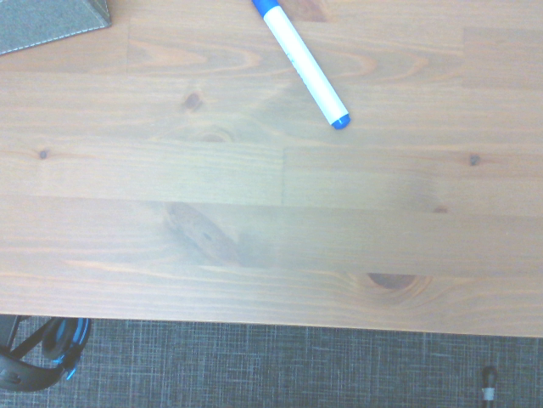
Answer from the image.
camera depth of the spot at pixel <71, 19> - 364 mm
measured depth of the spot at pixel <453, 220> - 378 mm
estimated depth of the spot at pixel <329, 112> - 367 mm
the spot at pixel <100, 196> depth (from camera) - 381 mm
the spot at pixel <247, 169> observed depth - 381 mm
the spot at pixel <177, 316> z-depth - 377 mm
